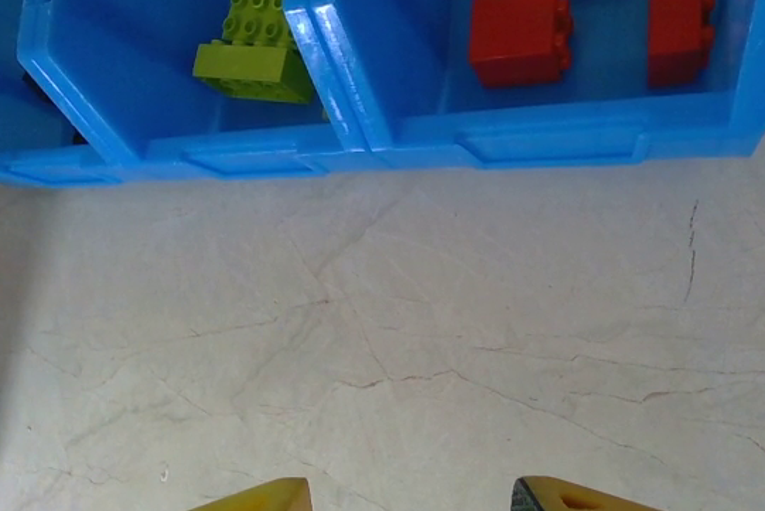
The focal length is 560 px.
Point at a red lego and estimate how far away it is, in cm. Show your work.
Position in the image: (521, 30)
Endpoints: (470, 42), (571, 30)
Size in pixels = sqrt((571 - 470)^2 + (42 - 30)^2) = 102 px
True size: about 4.7 cm
Depth = focal length * true size / size in pixels = 560 * 4.7 / 102 = 25.8 cm
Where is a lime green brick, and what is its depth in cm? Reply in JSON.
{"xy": [255, 72], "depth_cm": 30.3}
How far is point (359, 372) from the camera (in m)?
0.303
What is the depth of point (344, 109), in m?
0.230
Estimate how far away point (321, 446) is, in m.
0.309
